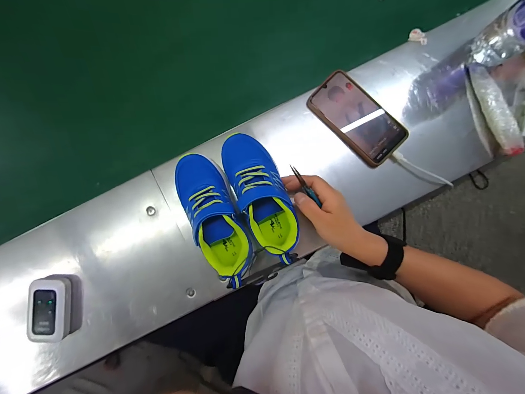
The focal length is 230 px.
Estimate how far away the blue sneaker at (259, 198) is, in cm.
32.7
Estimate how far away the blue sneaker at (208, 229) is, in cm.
33.8
